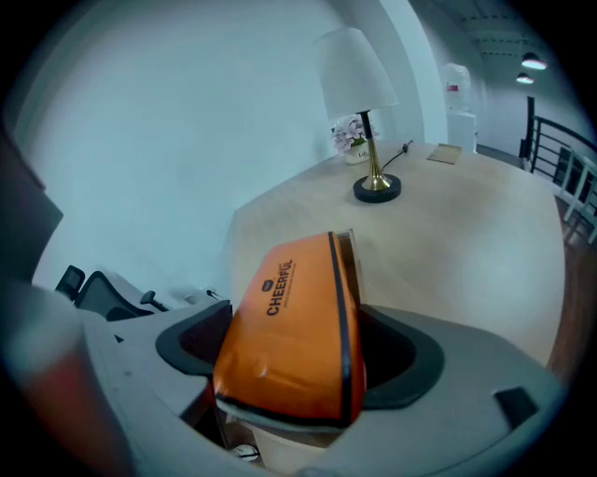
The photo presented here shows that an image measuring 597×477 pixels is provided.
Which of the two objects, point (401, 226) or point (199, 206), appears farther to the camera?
point (199, 206)

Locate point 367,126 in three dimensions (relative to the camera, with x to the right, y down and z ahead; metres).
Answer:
(0.147, -0.238, 0.240)

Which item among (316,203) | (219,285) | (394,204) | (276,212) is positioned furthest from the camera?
(219,285)

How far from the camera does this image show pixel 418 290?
151 millimetres

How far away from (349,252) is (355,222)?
153 mm

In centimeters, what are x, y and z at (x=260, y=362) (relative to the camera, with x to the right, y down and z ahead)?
(-2.2, 7.3, 6.3)

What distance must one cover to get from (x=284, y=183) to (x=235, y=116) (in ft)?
1.364

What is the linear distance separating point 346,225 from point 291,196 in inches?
12.25

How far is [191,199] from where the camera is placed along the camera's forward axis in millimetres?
629

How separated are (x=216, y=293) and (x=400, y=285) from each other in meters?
1.176

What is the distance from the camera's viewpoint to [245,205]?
0.729 meters

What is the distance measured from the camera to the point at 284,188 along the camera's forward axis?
0.652m

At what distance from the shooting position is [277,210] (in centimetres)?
50.8

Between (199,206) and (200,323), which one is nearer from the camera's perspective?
(200,323)

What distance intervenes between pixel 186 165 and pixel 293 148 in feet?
1.832

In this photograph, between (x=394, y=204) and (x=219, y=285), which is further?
(x=219, y=285)

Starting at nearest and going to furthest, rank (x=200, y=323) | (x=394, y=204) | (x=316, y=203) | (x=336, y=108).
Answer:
(x=200, y=323), (x=336, y=108), (x=394, y=204), (x=316, y=203)

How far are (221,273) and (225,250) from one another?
20.3 centimetres

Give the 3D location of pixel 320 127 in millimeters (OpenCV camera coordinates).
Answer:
(118, -607, 663)

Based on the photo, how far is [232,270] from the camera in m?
0.362

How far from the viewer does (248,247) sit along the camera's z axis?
1.350 feet

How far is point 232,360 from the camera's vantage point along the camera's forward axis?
0.065 m

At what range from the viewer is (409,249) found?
0.198m
